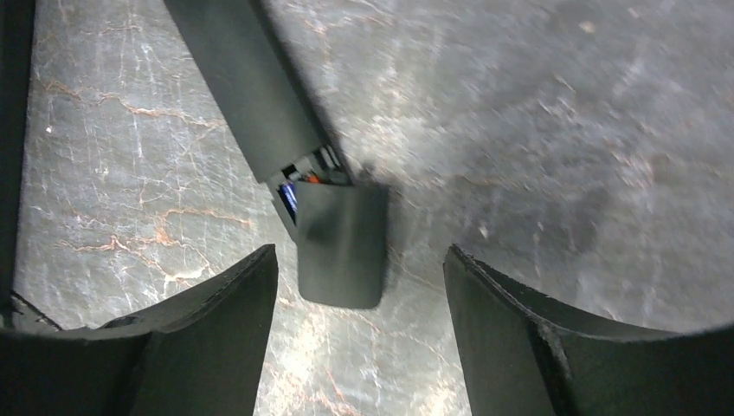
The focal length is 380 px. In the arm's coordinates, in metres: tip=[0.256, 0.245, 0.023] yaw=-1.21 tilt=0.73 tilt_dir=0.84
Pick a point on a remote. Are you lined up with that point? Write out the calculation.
Remote: pixel (247, 87)
Going straight down, the gripper lands at: (363, 249)
Gap right in the picture ≈ -0.052 m
Gap up in the picture ≈ 0.064 m
Picture right, in the arm's axes = (cos(yaw), sin(yaw)) = (cos(-1.21), sin(-1.21)) = (0.353, -0.936)
Picture up, in the arm's axes = (-sin(yaw), cos(yaw)) = (0.936, 0.353)
Move = gap right · picture right + gap up · picture up = -0.052 · (0.353, -0.936) + 0.064 · (0.936, 0.353) = (0.042, 0.071) m
Target = tip + move = (0.256, 0.245) + (0.042, 0.071) = (0.298, 0.316) m
Length of the move = √(0.042² + 0.071²) = 0.082 m
Lined up (within 0.02 m)? 0.082 ≥ 0.02, so no
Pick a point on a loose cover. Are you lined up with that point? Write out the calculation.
Loose cover: pixel (339, 269)
Going straight down, the gripper lands at: (363, 249)
Gap right in the picture ≈ -0.009 m
Gap up in the picture ≈ -0.009 m
Picture right, in the arm's axes = (cos(yaw), sin(yaw)) = (cos(-1.21), sin(-1.21)) = (0.353, -0.936)
Picture up, in the arm's axes = (-sin(yaw), cos(yaw)) = (0.936, 0.353)
Move = gap right · picture right + gap up · picture up = -0.009 · (0.353, -0.936) + (-0.009) · (0.936, 0.353) = (-0.012, 0.005) m
Target = tip + move = (0.256, 0.245) + (-0.012, 0.005) = (0.244, 0.250) m
Length of the move = √((-0.012)² + 0.005²) = 0.013 m
Lined up (within 0.02 m)? 0.013 < 0.02, so yes
